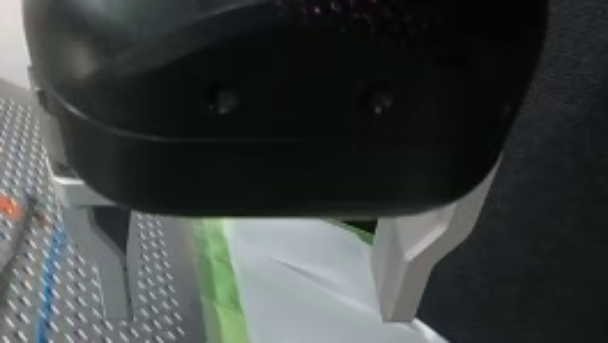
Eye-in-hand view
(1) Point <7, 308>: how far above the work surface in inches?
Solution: 0.0 inches.
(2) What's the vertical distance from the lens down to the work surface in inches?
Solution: 10.8 inches.
